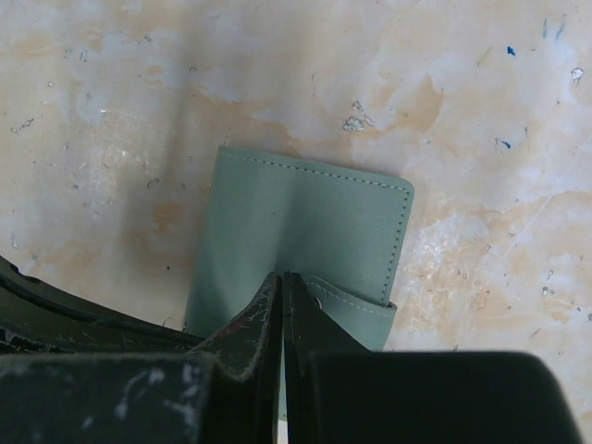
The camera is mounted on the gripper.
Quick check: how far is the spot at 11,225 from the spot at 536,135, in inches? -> Roughly 8.8 in in a straight line.
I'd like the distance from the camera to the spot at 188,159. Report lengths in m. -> About 0.166 m from the camera.
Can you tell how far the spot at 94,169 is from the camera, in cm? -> 17.0 cm from the camera.
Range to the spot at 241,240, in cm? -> Roughly 16.4 cm.
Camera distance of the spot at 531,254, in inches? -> Roughly 6.2 in.
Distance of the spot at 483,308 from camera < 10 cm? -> No.
